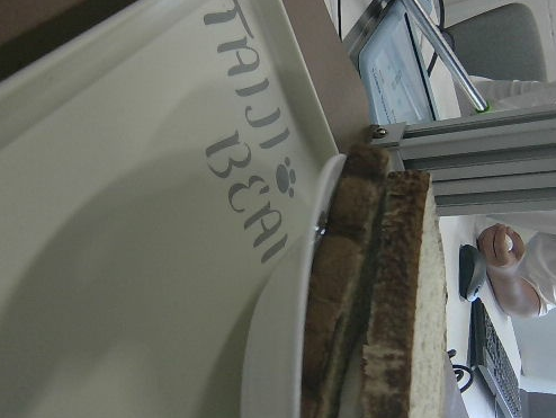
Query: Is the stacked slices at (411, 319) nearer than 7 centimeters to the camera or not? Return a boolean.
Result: False
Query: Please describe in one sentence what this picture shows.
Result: The picture, which appears turned on its side, shows brown-crusted bread slices on a white plate resting on a pale tray with printed lettering, while a metal frame, a screen, a keyboard and a person's hand near a computer mouse are visible in the background.
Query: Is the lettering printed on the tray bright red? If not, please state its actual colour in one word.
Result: Grey
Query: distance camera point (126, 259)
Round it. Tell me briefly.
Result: 17 centimeters, roughly.
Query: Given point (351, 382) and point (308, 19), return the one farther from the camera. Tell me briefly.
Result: The more distant is point (308, 19).
